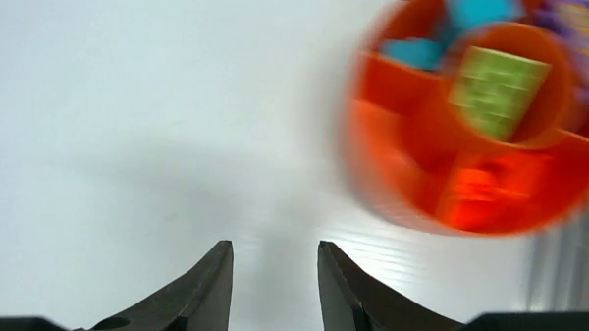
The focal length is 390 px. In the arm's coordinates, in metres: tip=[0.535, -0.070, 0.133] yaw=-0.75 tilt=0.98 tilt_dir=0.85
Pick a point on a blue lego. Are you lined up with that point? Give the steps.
Blue lego: at (415, 52)
Where the gripper would land, going straight down: (283, 246)
Error right in the image ~ 0.084 m
Error up in the image ~ 0.121 m
Image right, in the arm's axes = (cos(yaw), sin(yaw)) = (cos(-0.75), sin(-0.75)) = (0.732, -0.682)
Image up, in the arm's axes = (-sin(yaw), cos(yaw)) = (0.682, 0.732)
Move = error right * image right + error up * image up = 0.084 * (0.732, -0.682) + 0.121 * (0.682, 0.732) = (0.144, 0.031) m
New position = tip + move = (0.535, -0.070) + (0.144, 0.031) = (0.679, -0.039) m
Length of the move = sqrt(0.144**2 + 0.031**2) = 0.147 m
Lined up (within 0.02 m)? 0.147 >= 0.02, so no
